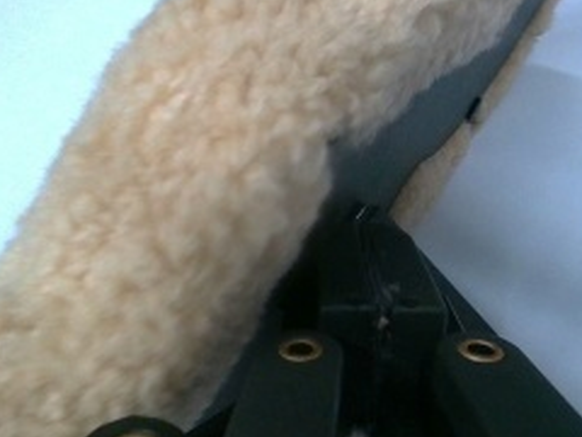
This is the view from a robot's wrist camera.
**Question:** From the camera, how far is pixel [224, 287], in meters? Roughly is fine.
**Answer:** 0.09 m

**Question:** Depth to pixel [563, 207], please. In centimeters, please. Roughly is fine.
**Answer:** 17 cm

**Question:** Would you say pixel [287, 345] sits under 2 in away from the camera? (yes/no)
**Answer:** No

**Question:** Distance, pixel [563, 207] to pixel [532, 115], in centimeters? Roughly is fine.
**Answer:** 4 cm

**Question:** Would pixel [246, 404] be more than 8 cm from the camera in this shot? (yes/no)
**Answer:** No

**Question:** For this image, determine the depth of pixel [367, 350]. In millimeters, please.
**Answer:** 78 mm

